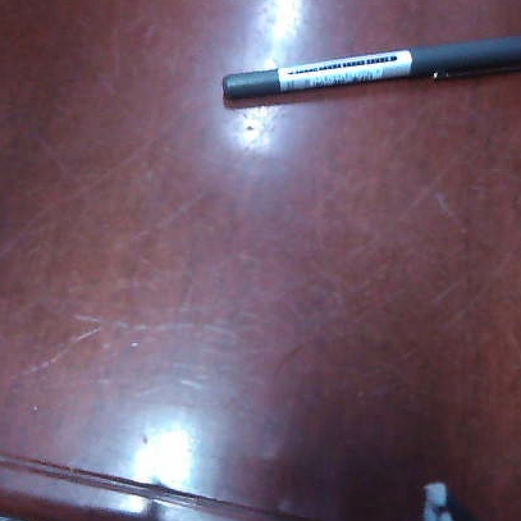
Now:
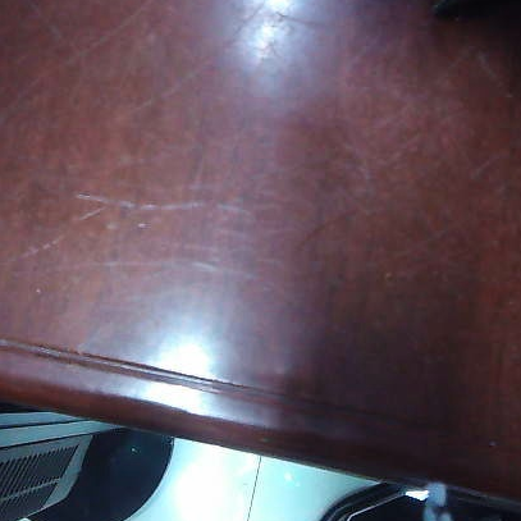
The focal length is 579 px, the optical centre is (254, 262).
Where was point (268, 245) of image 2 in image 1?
[250, 364]
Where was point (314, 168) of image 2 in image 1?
[292, 292]
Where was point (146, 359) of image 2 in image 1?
[133, 475]
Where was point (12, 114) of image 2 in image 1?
[20, 241]
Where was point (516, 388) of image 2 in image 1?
[480, 504]
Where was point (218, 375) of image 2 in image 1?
[201, 491]
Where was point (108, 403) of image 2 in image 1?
[96, 518]
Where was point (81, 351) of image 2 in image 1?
[72, 467]
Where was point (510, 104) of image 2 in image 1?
[465, 238]
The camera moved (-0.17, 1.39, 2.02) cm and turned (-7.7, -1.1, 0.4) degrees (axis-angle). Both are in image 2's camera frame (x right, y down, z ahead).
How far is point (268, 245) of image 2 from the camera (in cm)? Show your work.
In image 1: (250, 364)
Lens distortion: small
With the camera's turn undone = (250, 364) rotated by (7.7, 1.1, -0.4) degrees = (262, 285)
Disparity in y = 285 − 245 = 40 px
Pixels from centre = 285 − 262 = 23 px
Depth = (focal length × move down − pixels from centre × move ahead) / disparity = (579 × 1.39 − 23 × 2.02) / 40 = (804.81 − 46.46) / 40 = 758.35 / 40 = 19.0 cm
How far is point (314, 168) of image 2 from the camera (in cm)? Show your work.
In image 1: (292, 292)
Lens distortion: small
With the camera's turn undone = (292, 292) rotated by (7.7, 1.1, -0.4) degrees = (303, 214)
Disparity in y = 214 − 168 = 46 px
Pixels from centre = 214 − 262 = -48 px
Depth = (focal length × move down − pixels from centre × move ahead) / disparity = (579 × 1.39 − (-48) × 2.02) / 46 = (804.81 − (-96.96)) / 46 = 901.77 / 46 = 19.6 cm
